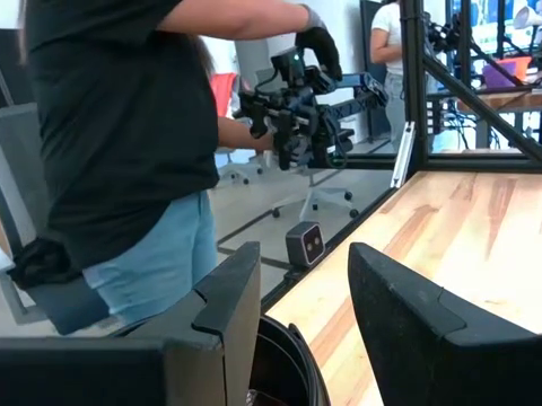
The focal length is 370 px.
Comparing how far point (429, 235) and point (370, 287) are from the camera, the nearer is point (370, 287).
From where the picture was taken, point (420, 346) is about 0.064 meters away.
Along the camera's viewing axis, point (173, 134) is 0.614 meters out.
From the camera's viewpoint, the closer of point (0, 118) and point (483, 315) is point (483, 315).
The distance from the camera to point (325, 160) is 0.951 meters.
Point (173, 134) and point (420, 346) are 0.597 meters apart.
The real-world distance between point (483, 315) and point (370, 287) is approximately 0.027 meters.
